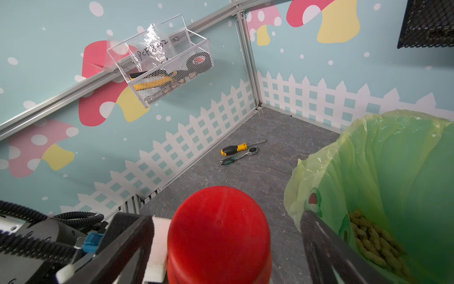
Which of the red lid or the green plastic bag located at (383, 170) is nearest the gripper's fingertips?
=> The red lid.
